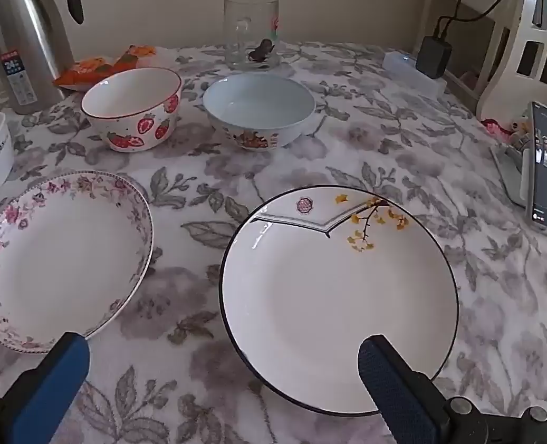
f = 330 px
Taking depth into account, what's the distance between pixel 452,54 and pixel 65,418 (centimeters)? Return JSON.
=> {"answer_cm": 95.1}
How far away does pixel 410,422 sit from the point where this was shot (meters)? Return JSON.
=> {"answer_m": 0.067}
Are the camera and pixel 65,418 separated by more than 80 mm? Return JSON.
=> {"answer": true}
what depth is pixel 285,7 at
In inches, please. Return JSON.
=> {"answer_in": 20.8}
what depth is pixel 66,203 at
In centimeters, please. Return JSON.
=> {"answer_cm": 26.8}
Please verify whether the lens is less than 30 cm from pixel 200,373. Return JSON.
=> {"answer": true}
